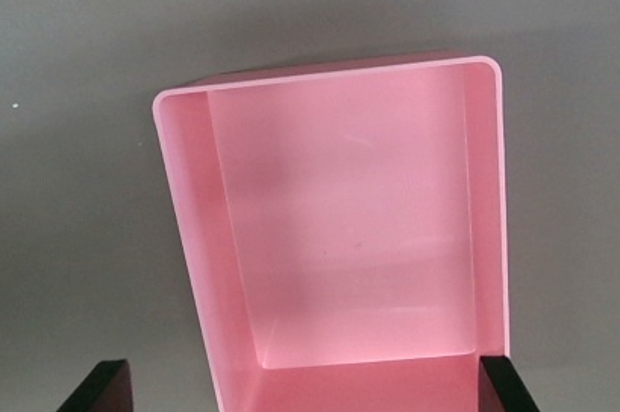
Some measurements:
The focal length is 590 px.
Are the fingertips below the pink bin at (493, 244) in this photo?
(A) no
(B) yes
(B)
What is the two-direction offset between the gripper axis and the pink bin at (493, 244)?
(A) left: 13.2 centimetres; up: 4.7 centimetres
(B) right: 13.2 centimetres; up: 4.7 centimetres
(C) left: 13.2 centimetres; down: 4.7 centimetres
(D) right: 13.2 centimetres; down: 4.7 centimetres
(D)
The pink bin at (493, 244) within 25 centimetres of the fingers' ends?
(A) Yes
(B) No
(B)
